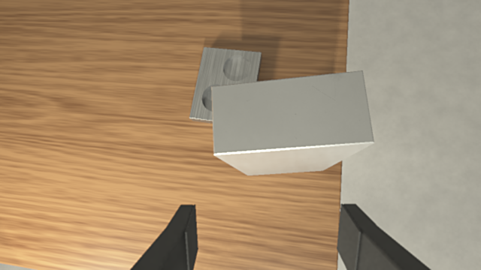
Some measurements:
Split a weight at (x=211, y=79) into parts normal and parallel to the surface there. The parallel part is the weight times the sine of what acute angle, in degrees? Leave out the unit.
0
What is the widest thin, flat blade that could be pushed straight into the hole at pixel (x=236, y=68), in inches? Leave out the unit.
1.6
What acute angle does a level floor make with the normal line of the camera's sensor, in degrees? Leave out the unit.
76
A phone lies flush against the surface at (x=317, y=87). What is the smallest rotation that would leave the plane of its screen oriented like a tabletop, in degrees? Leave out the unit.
0
